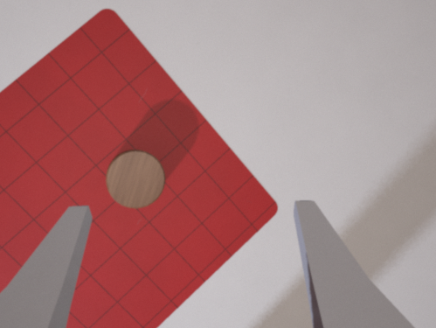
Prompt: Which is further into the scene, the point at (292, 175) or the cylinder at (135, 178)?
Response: The point at (292, 175)

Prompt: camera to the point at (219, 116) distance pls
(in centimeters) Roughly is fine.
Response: 44 centimeters

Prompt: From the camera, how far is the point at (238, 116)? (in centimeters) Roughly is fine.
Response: 45 centimeters

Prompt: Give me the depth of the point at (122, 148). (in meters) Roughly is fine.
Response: 0.42 meters

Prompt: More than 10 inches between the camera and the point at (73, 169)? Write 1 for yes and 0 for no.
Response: 1

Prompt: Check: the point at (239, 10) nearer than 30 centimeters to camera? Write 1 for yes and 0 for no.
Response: 0

